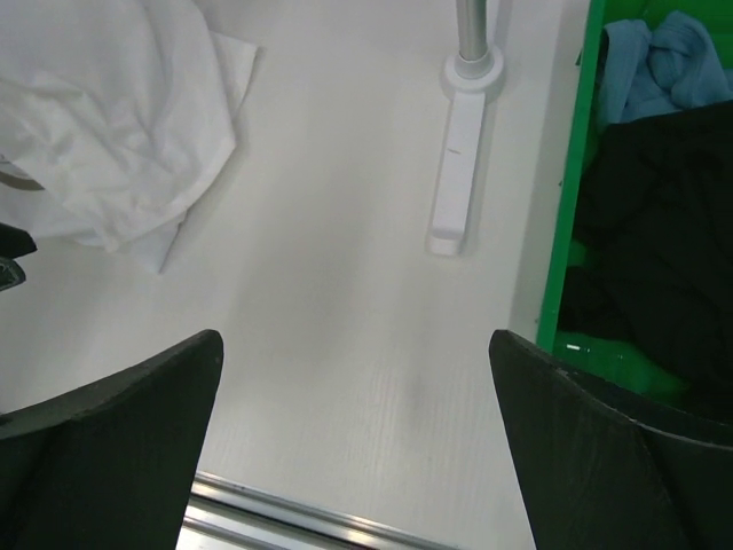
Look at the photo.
point (124, 205) depth from viewpoint (m) ... 0.433
point-to-point distance point (669, 119)–point (242, 57) (m) ... 0.433
foreground pick, point (250, 461) vs point (170, 24) ... point (250, 461)
